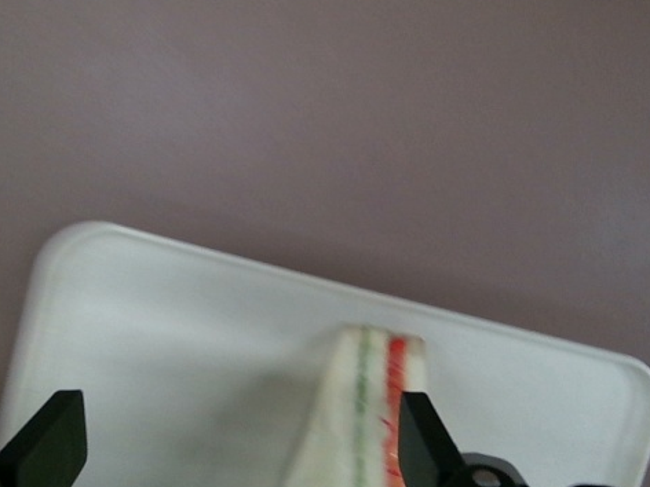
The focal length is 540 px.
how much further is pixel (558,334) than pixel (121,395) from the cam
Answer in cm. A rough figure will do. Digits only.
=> 5
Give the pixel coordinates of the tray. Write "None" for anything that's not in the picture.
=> (159,332)
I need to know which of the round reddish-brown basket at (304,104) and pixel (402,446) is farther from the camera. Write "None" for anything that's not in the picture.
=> None
